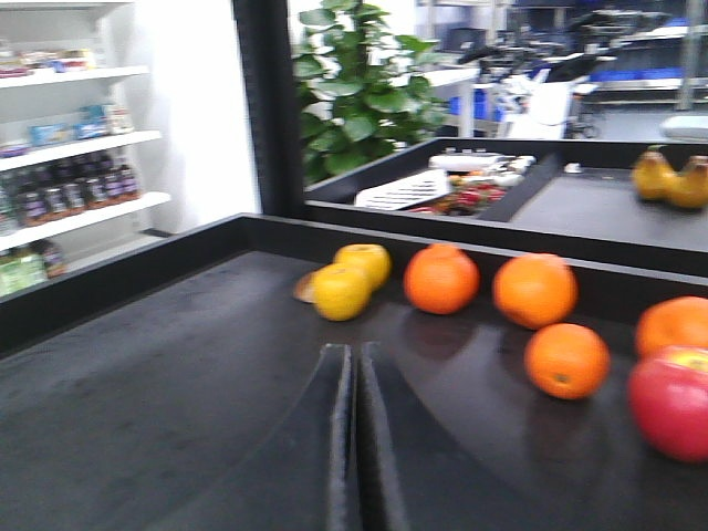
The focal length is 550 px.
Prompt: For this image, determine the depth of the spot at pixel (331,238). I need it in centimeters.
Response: 94.7

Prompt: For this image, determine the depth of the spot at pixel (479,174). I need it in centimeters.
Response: 134.8

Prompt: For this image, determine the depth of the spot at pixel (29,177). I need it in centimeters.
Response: 231.9

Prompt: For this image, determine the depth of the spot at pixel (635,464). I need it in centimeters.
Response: 47.8

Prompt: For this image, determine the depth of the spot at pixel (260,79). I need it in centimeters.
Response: 97.7

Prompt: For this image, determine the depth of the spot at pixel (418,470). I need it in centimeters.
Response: 7.1

